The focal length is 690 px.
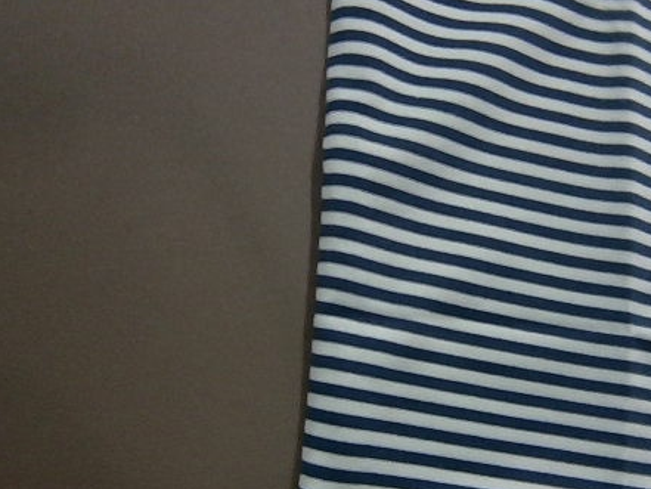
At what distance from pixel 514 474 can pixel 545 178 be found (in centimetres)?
7.8

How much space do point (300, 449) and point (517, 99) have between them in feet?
0.355

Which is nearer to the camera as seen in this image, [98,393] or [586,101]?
[98,393]

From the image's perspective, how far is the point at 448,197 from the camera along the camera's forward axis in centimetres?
17.8

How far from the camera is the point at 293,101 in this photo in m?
0.178

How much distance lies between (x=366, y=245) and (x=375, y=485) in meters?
0.058

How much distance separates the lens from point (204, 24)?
179 mm

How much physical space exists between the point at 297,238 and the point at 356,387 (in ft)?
0.130

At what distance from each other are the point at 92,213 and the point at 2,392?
0.151 ft

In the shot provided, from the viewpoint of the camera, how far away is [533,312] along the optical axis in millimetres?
175

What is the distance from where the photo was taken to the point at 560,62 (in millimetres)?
191

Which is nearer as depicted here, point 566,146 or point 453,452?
point 453,452

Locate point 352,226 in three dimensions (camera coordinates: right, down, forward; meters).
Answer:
(0.007, -0.004, 0.172)

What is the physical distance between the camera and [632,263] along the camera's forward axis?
17.9 centimetres

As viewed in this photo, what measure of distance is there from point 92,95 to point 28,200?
30 millimetres

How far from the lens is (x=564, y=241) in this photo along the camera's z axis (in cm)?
18.0

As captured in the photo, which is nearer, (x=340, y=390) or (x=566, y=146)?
(x=340, y=390)

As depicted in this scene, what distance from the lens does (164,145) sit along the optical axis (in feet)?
0.566

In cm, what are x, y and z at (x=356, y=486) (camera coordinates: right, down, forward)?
(0.7, 5.8, 16.1)

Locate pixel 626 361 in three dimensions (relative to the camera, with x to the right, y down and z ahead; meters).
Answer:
(0.078, 0.030, 0.174)

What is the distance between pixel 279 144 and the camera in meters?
0.176
